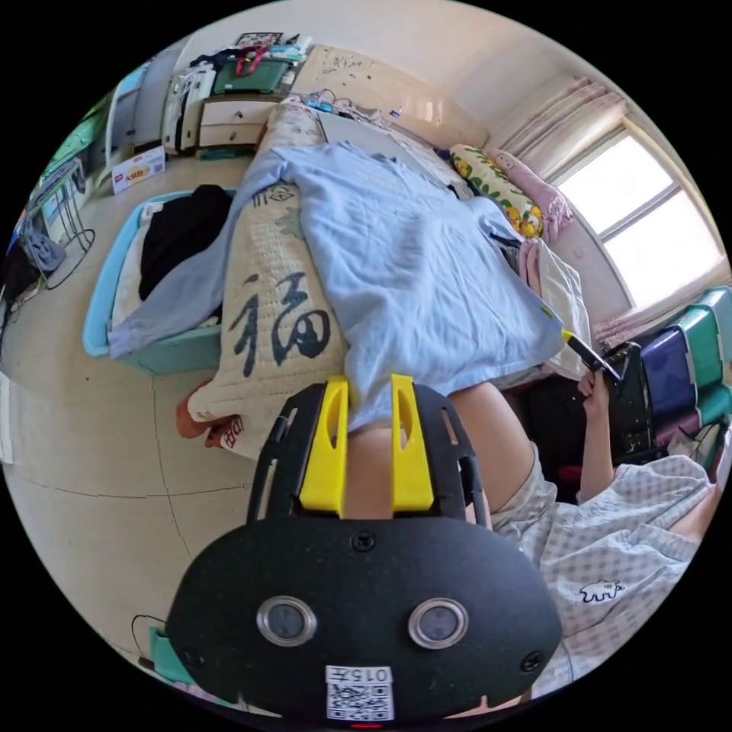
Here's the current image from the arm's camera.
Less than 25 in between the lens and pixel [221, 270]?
Yes

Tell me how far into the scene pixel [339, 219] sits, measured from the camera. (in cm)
22.9 cm

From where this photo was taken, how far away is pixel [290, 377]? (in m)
0.170 m

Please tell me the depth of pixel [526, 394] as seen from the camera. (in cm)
104.6 cm

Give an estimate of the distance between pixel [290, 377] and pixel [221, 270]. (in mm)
332 mm

